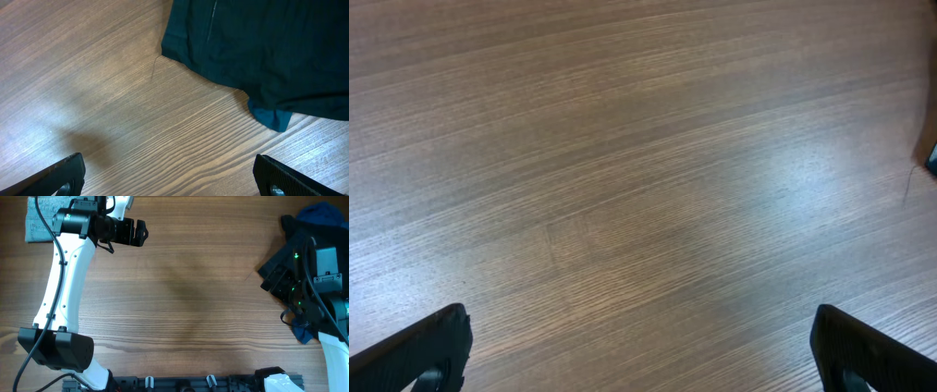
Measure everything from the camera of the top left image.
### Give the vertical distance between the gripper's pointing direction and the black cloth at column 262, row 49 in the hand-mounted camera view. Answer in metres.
up: 0.020

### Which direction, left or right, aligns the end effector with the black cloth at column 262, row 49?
right

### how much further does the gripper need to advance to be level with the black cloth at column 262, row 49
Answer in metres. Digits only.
0.249

